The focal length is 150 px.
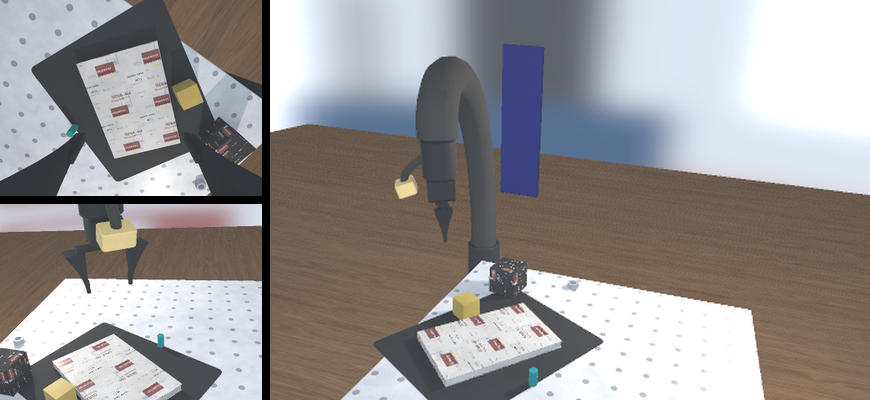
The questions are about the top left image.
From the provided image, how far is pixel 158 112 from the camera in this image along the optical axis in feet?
1.123

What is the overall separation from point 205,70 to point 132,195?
15.68 inches

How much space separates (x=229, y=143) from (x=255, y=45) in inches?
41.92

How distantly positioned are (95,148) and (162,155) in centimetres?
17.4

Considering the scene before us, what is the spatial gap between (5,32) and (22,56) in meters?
0.051

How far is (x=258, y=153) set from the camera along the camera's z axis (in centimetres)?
132.8

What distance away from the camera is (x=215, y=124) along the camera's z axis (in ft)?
1.154

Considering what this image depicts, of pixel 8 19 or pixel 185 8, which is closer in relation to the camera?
pixel 8 19

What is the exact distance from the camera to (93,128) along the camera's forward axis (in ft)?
1.245

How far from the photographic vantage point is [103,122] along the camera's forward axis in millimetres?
356

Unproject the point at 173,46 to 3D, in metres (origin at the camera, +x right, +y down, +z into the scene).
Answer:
(0.088, -0.106, 0.304)

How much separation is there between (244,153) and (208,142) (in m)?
0.068

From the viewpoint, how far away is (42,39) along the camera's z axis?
31.0 centimetres

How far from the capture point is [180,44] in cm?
30.3

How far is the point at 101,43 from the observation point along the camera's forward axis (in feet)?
1.008

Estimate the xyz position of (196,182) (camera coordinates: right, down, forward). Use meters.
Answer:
(0.180, 0.232, 0.424)

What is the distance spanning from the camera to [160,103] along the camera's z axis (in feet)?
1.097

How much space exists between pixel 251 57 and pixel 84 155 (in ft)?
4.062

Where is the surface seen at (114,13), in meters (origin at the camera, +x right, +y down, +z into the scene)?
(-0.032, -0.162, 0.287)
